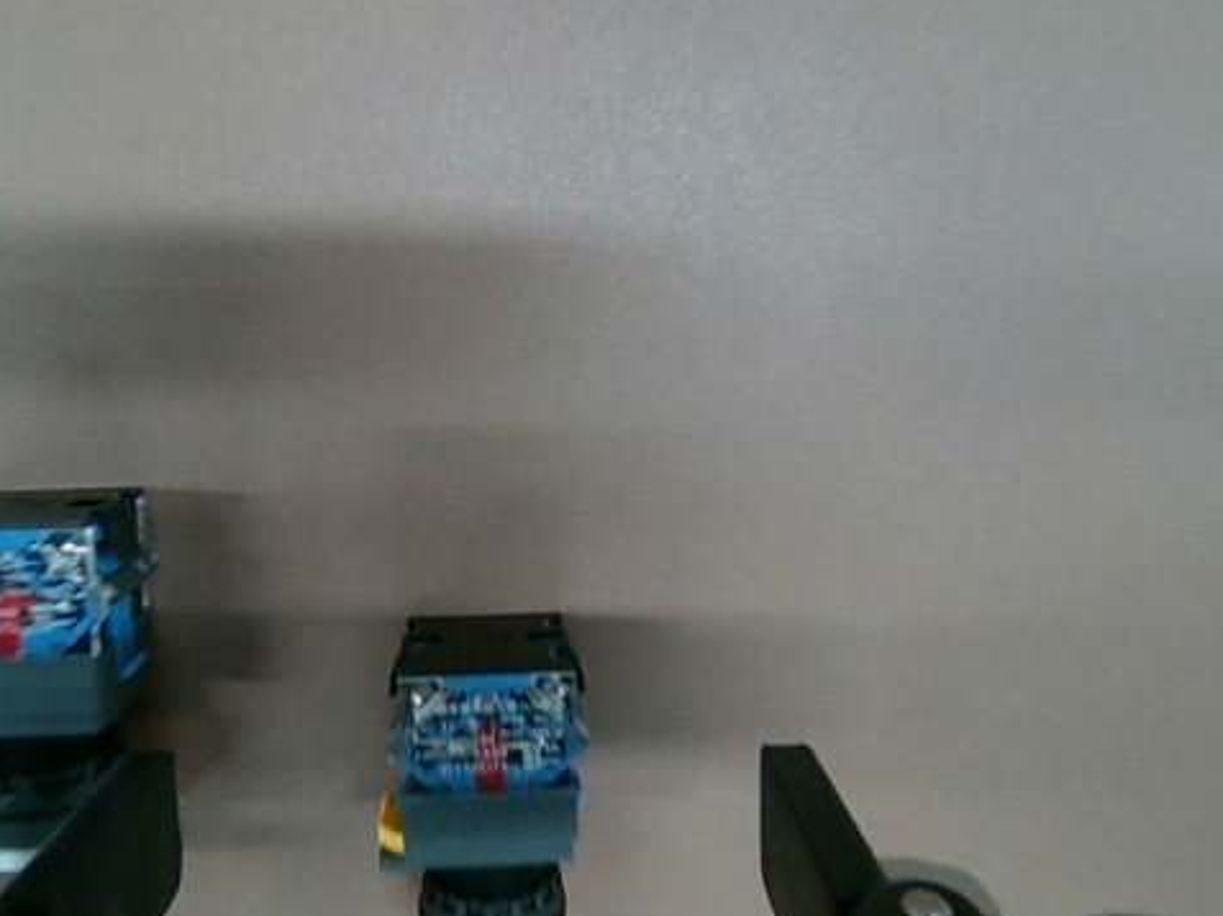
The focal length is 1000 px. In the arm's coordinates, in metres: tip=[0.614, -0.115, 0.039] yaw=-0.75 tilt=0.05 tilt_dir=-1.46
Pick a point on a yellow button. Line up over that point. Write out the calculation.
Yellow button: at (485, 799)
Where the gripper would land: (470, 708)
Error right in the picture ≈ 0.002 m
Error up in the picture ≈ -0.017 m
Picture right, in the arm's axes = (cos(yaw), sin(yaw)) = (cos(-0.75), sin(-0.75)) = (0.732, -0.682)
Picture up, in the arm's axes = (-sin(yaw), cos(yaw)) = (0.682, 0.732)
Move = error right × picture right + error up × picture up = 0.002 × (0.732, -0.682) + (-0.017) × (0.682, 0.732) = (-0.010, -0.014) m
Goal = tip + move = (0.614, -0.115) + (-0.010, -0.014) = (0.604, -0.129) m
Length of the move = √((-0.010)² + (-0.014)²) = 0.017 m
Lined up before moving (within 0.02 m)? 0.017 < 0.02, so yes
